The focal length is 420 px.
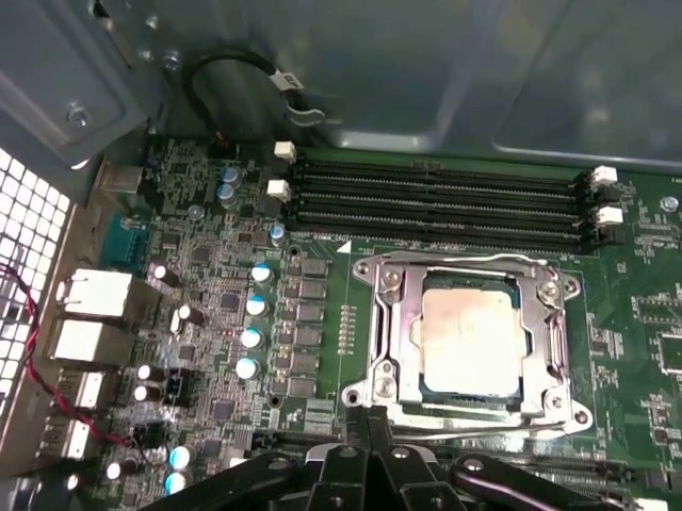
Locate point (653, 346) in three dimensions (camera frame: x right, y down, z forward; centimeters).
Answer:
(13.7, 3.7, 18.2)

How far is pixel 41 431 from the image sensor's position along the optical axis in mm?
155

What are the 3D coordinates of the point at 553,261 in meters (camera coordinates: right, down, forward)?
(0.099, 0.000, 0.194)

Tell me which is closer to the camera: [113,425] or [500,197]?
[113,425]

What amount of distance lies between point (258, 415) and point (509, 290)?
0.120m

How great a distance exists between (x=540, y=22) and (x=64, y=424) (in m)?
0.223

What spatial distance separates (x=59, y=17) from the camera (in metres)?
0.117

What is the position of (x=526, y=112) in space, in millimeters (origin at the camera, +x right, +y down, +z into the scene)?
(80, -64, 180)

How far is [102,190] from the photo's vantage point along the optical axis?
0.586 ft

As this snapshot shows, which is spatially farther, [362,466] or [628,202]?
[628,202]

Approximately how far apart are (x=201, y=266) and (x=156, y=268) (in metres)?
0.020

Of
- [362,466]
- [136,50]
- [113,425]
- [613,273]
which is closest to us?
[362,466]

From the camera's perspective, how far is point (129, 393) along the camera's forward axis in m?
0.176

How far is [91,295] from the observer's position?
0.160 metres

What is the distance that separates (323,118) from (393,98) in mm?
34

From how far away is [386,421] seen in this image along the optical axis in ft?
0.447

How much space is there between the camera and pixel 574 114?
0.178 m

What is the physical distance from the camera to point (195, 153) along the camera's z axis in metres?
0.214

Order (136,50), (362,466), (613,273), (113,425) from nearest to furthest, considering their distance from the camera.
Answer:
1. (362,466)
2. (136,50)
3. (113,425)
4. (613,273)

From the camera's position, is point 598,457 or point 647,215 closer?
point 598,457

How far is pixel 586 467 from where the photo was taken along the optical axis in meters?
0.165

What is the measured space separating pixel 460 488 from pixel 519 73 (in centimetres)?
14.5

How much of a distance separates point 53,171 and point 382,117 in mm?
135
